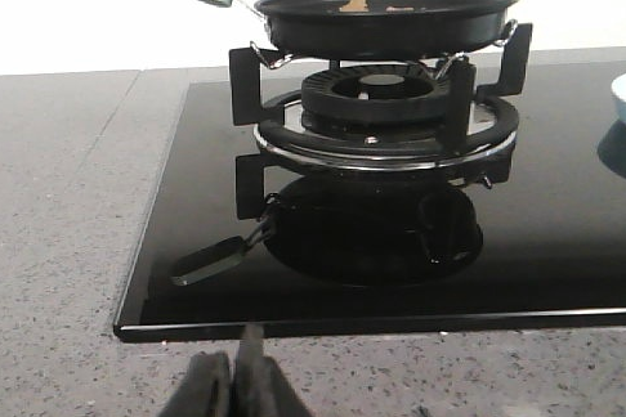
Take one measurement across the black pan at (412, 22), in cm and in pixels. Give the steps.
True span ≈ 13.5 cm
Edge pixels: (268, 23), (504, 23)
Apparent span = 504 − 268 = 236 px
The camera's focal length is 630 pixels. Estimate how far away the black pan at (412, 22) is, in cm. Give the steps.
Depth = focal length × true span / apparent span = 630 × 13.5 / 236 = 36.0 cm
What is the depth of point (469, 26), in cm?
34.5
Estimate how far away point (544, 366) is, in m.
0.22
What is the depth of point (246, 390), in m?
0.11
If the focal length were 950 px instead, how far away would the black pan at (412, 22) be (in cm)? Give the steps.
Depth = focal length × true span / apparent span = 950 × 13.5 / 236 = 54.3 cm
